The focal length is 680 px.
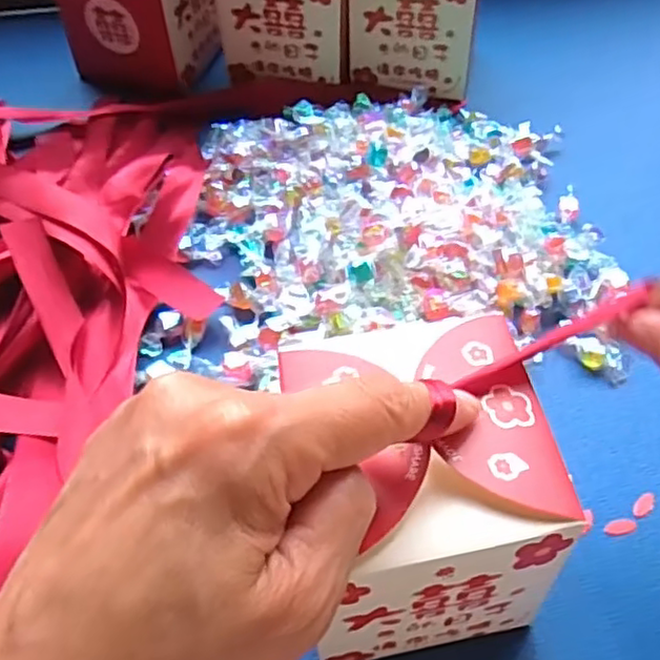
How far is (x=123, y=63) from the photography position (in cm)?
46.8

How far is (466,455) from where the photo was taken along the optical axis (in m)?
0.191

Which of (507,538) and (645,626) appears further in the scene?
(645,626)

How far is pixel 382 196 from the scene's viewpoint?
35.1cm

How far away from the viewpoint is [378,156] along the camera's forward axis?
36.8 cm

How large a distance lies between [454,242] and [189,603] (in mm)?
239

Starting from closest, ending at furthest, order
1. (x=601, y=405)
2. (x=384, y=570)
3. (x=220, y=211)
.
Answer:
(x=384, y=570), (x=601, y=405), (x=220, y=211)

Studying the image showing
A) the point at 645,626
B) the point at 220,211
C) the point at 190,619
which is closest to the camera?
the point at 190,619

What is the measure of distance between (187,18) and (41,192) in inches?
7.21

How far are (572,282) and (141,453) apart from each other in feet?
0.829

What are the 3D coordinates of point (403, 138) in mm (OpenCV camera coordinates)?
(42, -109, 386)

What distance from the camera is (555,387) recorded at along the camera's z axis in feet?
1.034

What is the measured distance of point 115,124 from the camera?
44.0 centimetres

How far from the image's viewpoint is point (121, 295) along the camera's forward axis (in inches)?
12.62

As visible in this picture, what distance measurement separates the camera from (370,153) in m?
0.370

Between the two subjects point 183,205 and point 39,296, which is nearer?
point 39,296

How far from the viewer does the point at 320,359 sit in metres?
0.221

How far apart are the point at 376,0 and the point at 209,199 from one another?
0.168 meters

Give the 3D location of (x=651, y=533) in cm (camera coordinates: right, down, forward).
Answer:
(13.2, 8.4, 26.9)

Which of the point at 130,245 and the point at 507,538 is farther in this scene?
the point at 130,245

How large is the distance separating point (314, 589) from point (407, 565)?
0.045 m

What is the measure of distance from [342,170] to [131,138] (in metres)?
0.144

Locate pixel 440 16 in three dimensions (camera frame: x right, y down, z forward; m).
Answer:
(0.071, -0.198, 0.430)
